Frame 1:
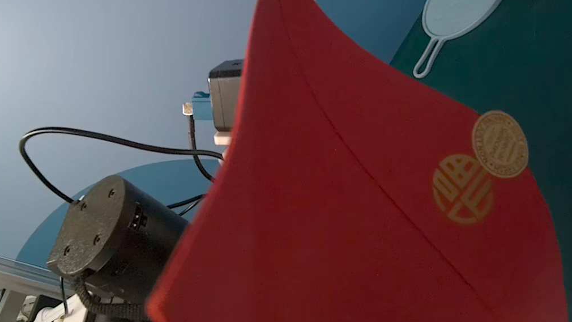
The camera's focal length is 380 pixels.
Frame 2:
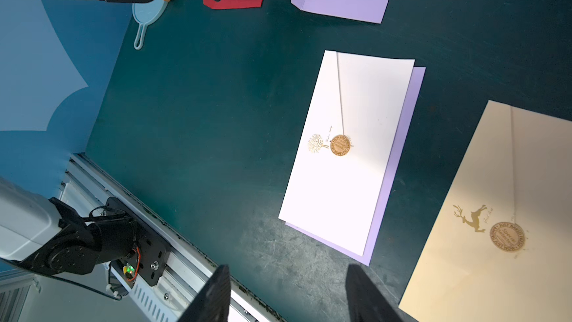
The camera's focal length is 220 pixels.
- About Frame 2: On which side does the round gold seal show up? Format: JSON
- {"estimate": "right"}
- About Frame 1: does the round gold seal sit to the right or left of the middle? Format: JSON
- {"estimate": "right"}
